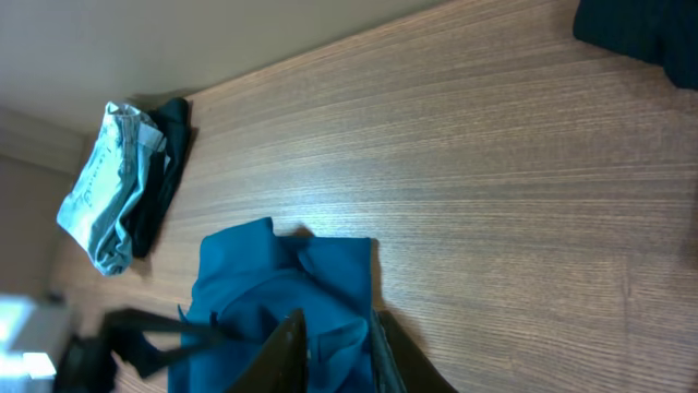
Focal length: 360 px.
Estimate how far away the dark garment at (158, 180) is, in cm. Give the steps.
True size ~ 28.8 cm
Endpoints: (144, 256), (174, 98)
Size in pixels = sqrt((174 - 144)**2 + (256 - 98)**2) = 161 px
Depth = focal length * true size / size in pixels = 360 * 28.8 / 161 = 64.4 cm
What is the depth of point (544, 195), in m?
0.304
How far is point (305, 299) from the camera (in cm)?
36.0
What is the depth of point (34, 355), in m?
0.188
